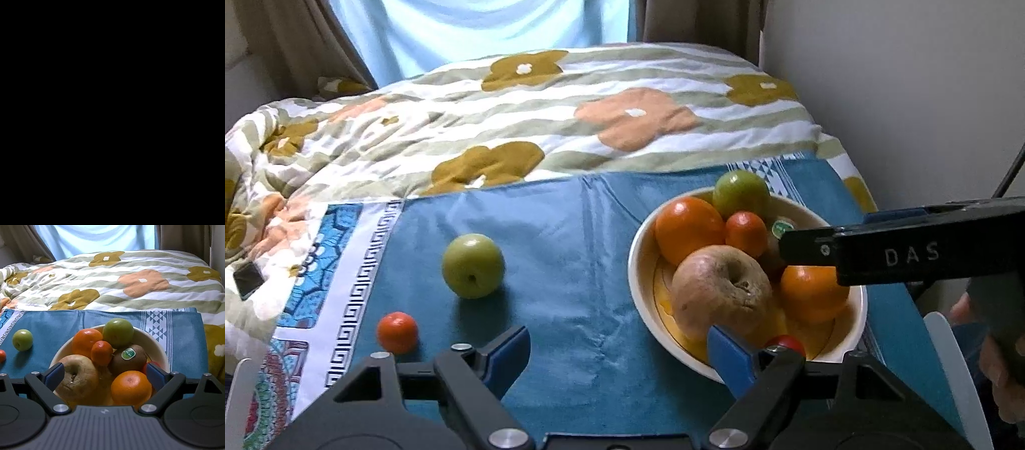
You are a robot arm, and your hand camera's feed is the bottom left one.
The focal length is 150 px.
> How much jaw opening does the small mandarin at pixel (101, 352) require in millimeters? Leave out the unit.
33
> Which of the small mandarin at pixel (101, 352) and the small orange-red fruit at pixel (0, 356) is at the greater distance from the camera?
small orange-red fruit
> Tell me: the orange at pixel (131, 386) or the green sticker at pixel (128, 354), which is nearer the camera?
orange
